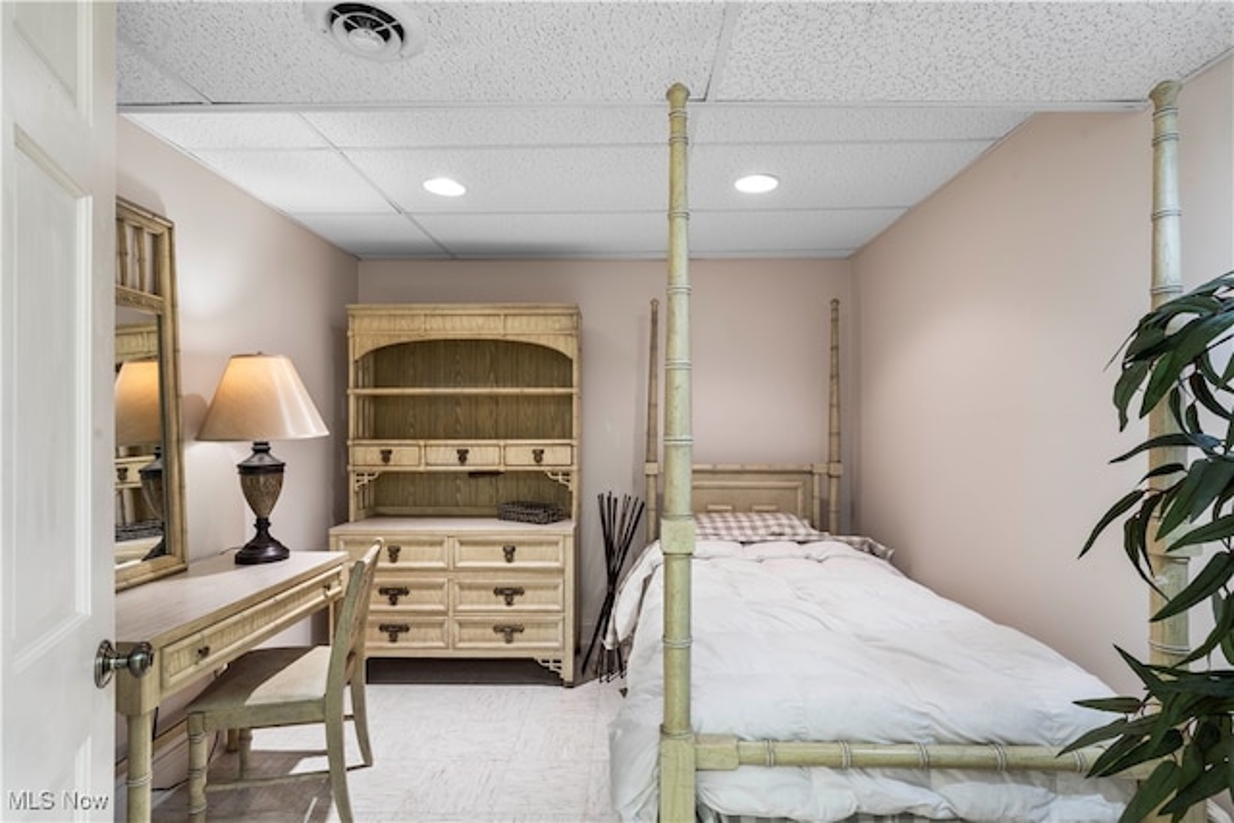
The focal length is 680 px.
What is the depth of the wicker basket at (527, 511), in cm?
366.5
